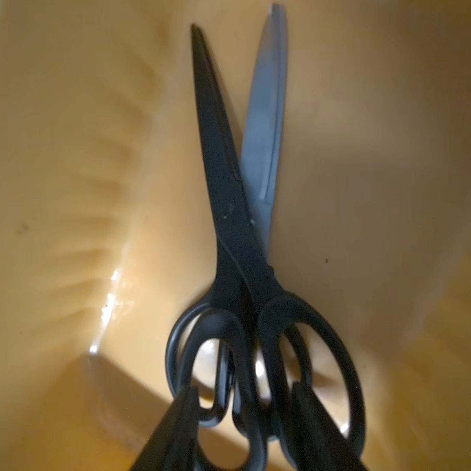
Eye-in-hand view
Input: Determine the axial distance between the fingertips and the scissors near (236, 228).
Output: 4.2 cm
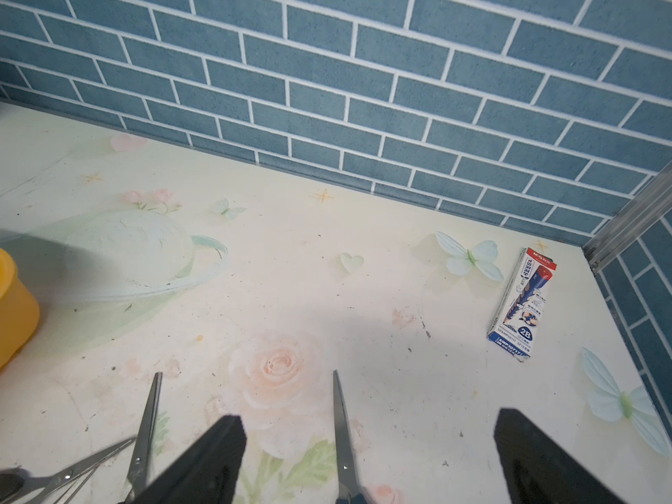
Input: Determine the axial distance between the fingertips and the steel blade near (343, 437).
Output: 10.8 cm
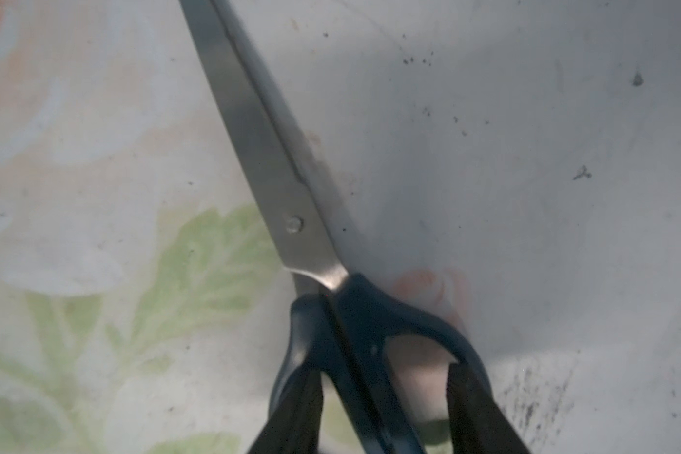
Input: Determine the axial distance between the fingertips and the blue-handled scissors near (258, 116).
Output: 2.8 cm
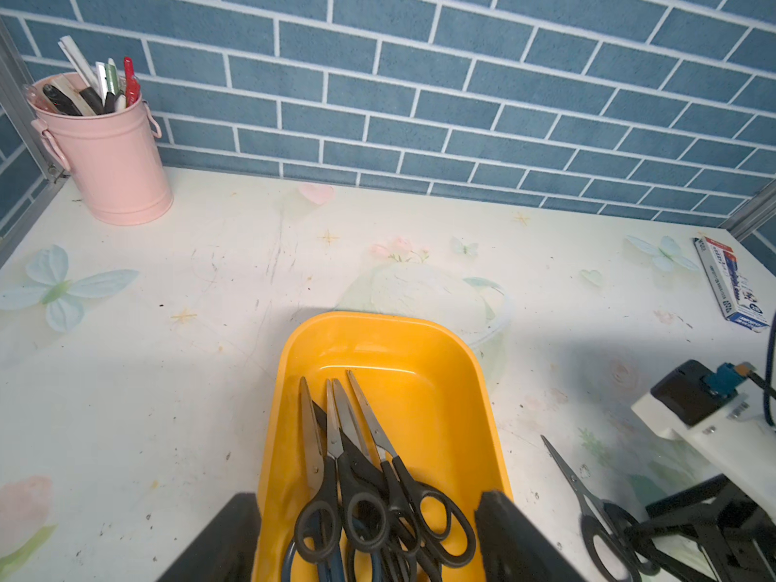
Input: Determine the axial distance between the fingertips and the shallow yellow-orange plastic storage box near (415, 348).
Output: 20.3 cm
